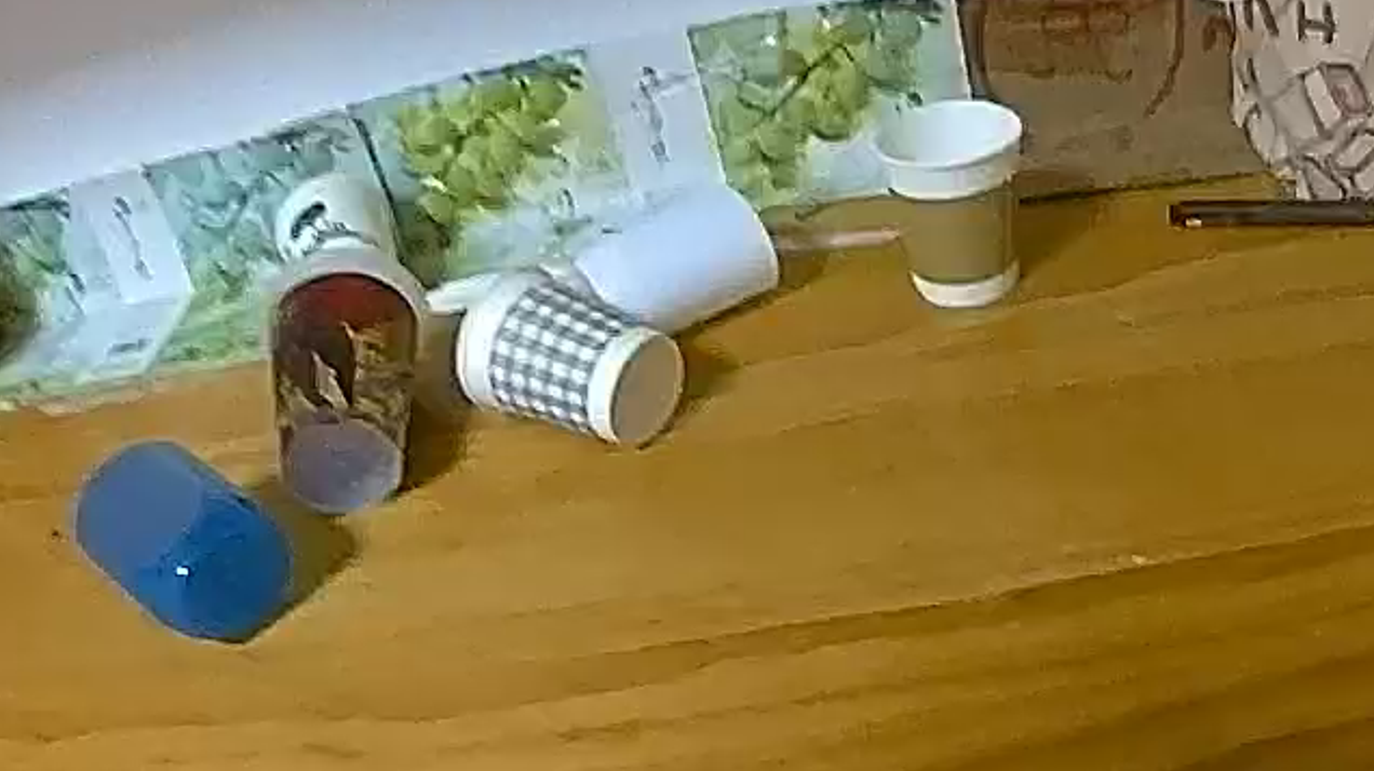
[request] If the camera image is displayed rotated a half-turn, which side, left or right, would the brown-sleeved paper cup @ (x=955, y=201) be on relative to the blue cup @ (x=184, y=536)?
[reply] left
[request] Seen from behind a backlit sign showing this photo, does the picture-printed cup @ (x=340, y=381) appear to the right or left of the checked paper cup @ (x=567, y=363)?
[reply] right
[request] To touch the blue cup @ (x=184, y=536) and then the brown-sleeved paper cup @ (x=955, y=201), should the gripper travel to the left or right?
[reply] right
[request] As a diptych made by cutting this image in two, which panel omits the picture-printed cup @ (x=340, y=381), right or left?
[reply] right
